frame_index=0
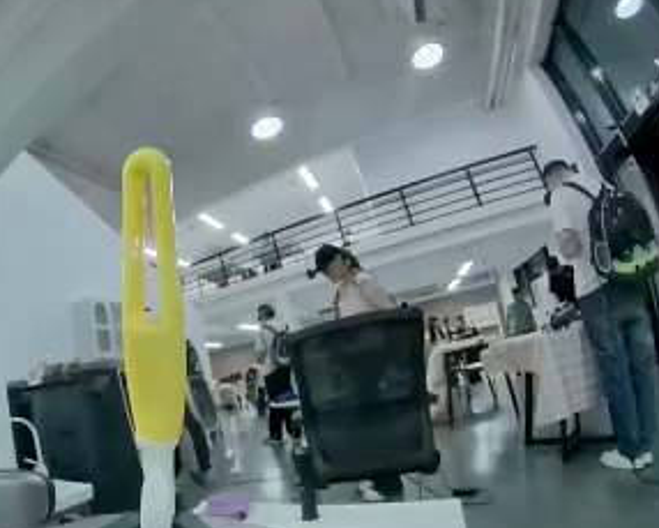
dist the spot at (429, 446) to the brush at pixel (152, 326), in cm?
I get 137 cm.
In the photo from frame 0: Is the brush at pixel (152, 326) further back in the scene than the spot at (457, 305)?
No.
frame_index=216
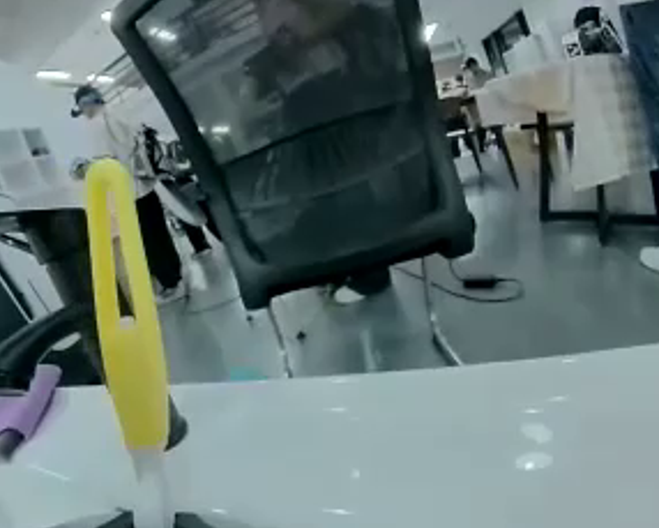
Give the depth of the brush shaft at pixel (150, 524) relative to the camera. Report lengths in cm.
Around 7 cm.
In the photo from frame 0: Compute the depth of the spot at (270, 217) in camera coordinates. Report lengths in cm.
737 cm, roughly.
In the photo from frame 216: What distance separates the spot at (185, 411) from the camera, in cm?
Close to 24 cm.
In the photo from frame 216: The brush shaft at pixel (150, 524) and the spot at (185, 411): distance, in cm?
19 cm or so.
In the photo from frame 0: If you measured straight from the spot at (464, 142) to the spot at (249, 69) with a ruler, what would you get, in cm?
That's roughly 390 cm.
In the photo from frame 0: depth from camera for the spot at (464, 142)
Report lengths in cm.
About 678 cm.
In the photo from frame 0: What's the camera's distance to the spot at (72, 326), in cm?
That's 257 cm.
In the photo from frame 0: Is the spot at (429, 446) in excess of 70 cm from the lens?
Yes.
